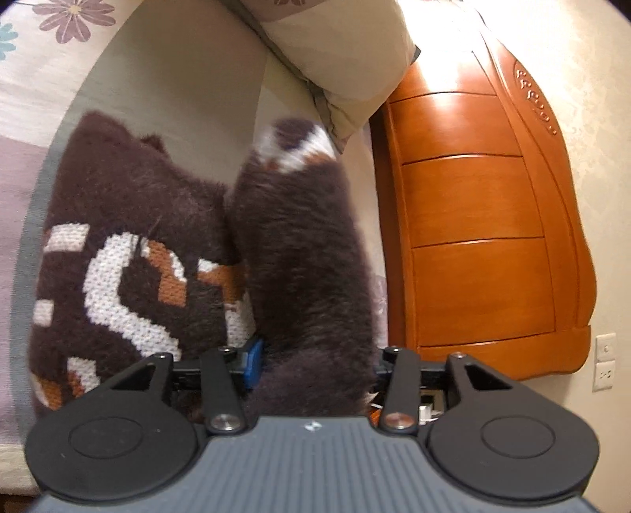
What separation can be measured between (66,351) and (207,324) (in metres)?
0.100

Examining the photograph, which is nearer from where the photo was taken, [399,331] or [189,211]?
[189,211]

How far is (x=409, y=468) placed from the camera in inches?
1.88

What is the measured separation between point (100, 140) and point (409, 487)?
0.230 metres

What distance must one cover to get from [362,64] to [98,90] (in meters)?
0.473

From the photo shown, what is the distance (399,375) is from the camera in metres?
0.084

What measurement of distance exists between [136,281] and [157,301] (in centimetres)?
1.8

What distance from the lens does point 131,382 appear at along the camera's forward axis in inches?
3.06

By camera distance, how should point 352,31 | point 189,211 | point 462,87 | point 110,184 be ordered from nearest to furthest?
1. point 110,184
2. point 189,211
3. point 352,31
4. point 462,87

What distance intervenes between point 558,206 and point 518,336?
15.36 inches

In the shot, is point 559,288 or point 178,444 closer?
point 178,444

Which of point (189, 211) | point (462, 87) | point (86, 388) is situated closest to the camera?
point (86, 388)

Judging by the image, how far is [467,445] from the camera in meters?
0.050

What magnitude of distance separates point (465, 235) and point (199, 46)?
70.1cm

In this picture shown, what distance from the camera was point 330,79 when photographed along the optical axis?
0.487 m

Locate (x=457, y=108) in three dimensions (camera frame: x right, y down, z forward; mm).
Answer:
(449, -488, 721)

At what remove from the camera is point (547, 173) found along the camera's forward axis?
61.4cm

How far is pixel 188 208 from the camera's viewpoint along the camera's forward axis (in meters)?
0.195

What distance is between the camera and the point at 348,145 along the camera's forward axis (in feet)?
2.146

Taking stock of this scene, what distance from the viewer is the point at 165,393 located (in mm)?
75

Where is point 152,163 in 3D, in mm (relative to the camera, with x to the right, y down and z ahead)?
(-111, -74, 176)

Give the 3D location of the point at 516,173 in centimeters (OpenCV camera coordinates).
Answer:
(57.8, -26.7, 64.7)
